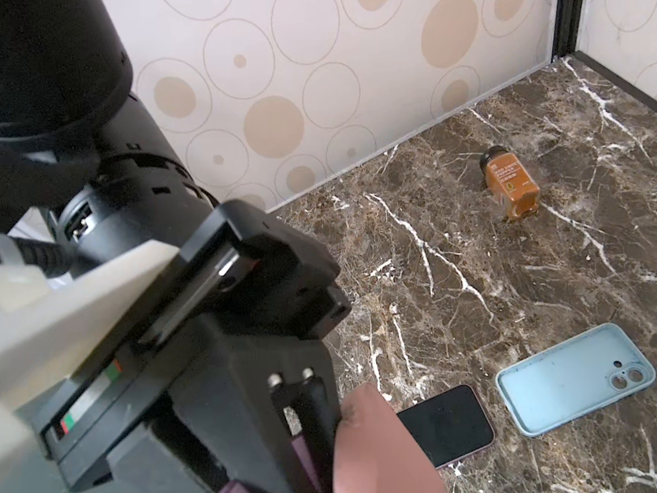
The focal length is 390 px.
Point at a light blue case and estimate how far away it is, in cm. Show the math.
Location: (570, 378)
Edge pixels: (507, 407), (638, 349)
Span in the image = √((638 - 507)² + (407 - 349)²) = 143 px
Physical span ≈ 15.3 cm
Depth = focal length × physical span / span in the image = 390 × 15.3 / 143 = 41.7 cm
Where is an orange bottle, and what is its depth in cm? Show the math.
Location: (508, 179)
Edge pixels: (489, 149), (530, 213)
Span in the image = √((530 - 489)² + (213 - 149)²) = 76 px
Physical span ≈ 11.1 cm
Depth = focal length × physical span / span in the image = 390 × 11.1 / 76 = 57.0 cm
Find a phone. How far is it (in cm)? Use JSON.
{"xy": [447, 422], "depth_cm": 44.0}
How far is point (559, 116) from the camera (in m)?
0.628
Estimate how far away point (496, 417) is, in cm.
43.5
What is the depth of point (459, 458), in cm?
41.9
